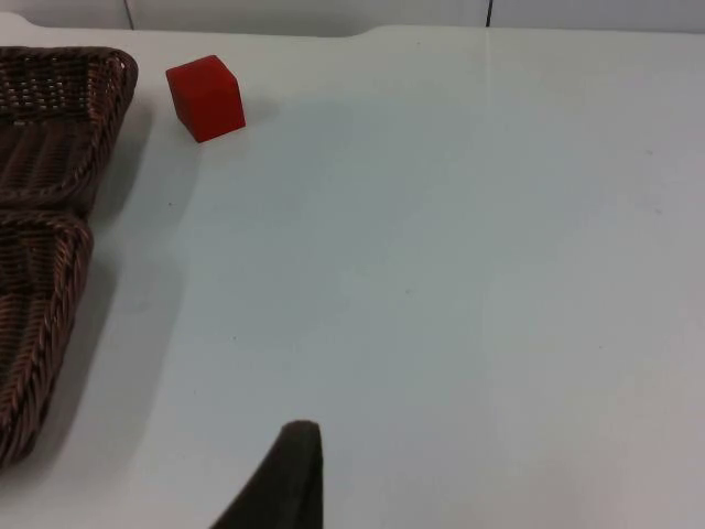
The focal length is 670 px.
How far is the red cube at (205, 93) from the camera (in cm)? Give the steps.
Physical span ≈ 6.8 cm
Edges: (194, 61), (220, 136)
Span in pixels = √((220 − 194)² + (136 − 61)²) = 79 px
Depth = focal length × physical span / span in pixels = 670 × 6.8 / 79 = 57.7 cm
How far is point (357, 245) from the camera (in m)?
0.524
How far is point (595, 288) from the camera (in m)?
0.492
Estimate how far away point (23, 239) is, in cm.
46.4
